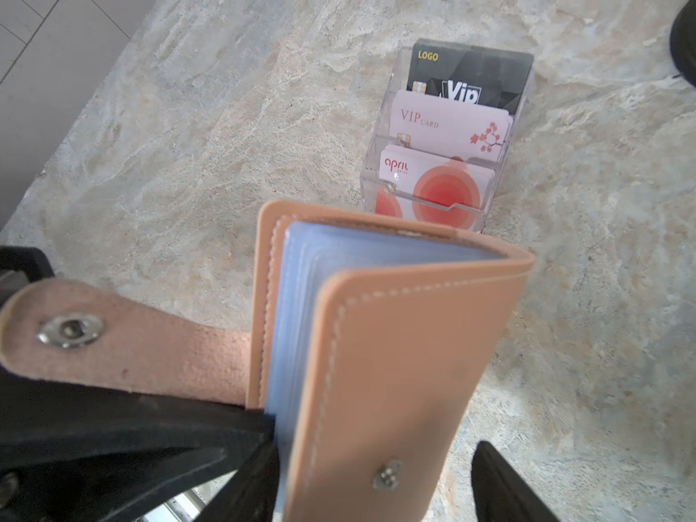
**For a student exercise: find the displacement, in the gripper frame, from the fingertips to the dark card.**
2.7 inches to the right, 4.7 inches up and 8.1 inches forward

